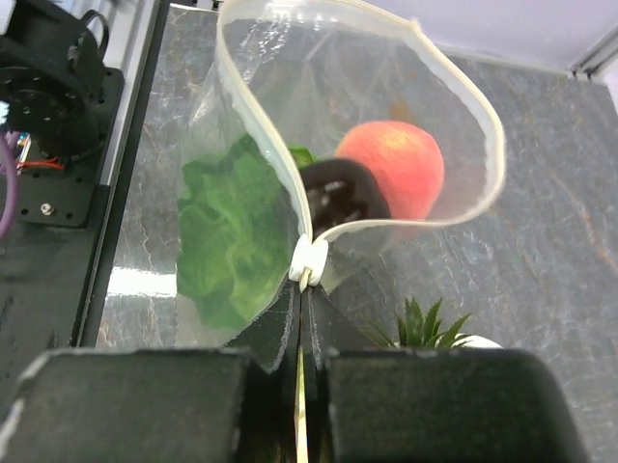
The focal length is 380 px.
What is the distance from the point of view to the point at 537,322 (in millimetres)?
441

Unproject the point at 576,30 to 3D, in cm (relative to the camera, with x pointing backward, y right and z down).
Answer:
(-61.9, 44.7, -33.5)

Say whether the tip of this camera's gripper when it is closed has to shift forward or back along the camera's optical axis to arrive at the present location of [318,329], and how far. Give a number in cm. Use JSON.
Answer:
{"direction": "back", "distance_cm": 5.8}

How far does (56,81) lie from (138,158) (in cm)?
13.7

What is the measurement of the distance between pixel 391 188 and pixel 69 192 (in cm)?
33.5

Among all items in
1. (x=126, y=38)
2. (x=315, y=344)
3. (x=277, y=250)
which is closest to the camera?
(x=315, y=344)

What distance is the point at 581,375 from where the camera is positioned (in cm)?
42.8

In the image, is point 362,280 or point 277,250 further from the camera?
point 362,280

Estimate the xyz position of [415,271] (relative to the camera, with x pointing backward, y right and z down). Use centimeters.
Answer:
(-43.2, 12.4, 4.5)

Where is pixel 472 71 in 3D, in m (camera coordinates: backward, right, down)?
(-0.571, 0.253, -0.246)

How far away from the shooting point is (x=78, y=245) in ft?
1.21

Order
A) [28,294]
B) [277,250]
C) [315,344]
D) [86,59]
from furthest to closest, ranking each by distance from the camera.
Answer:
[28,294] > [86,59] > [277,250] > [315,344]

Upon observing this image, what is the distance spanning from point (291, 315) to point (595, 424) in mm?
484

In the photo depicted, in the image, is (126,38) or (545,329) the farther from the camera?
(126,38)

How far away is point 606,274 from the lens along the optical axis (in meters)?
0.49

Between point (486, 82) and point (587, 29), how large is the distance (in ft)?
0.73

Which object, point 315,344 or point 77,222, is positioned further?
point 77,222

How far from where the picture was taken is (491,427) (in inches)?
1.17

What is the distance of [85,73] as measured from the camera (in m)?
0.31

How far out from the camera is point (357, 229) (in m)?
0.14

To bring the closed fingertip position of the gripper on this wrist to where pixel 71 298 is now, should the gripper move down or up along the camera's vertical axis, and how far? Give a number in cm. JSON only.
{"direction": "down", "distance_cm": 4.1}

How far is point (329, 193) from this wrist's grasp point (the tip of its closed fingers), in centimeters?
5.0

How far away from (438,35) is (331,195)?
59.0 centimetres

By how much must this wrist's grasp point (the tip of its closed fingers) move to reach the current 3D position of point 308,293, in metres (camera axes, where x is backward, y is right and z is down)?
(0.028, 0.002, -0.001)

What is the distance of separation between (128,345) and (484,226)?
16.69 inches

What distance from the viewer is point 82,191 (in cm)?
37.8

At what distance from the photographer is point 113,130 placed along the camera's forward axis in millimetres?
419
